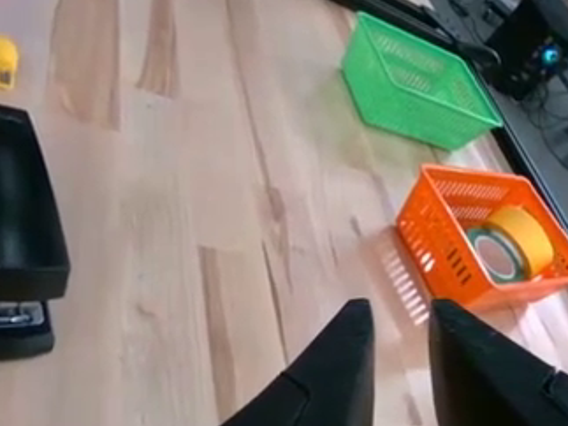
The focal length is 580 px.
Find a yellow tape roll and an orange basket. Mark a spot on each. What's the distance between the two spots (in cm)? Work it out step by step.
Yellow tape roll: at (512, 220), depth ≈ 47.7 cm
Orange basket: at (435, 233), depth ≈ 42.2 cm
Difference across the image ≈ 7.2 cm
Depth difference = 47.7 − 42.2 = 5.5 cm
Distance = √(difference across the image² + depth difference²) = √(7.2² + 5.5²) = 9.1 cm
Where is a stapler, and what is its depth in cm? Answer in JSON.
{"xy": [7, 236], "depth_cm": 21.6}
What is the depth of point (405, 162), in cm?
54.0
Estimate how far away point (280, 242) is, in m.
0.376
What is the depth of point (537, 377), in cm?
7.3
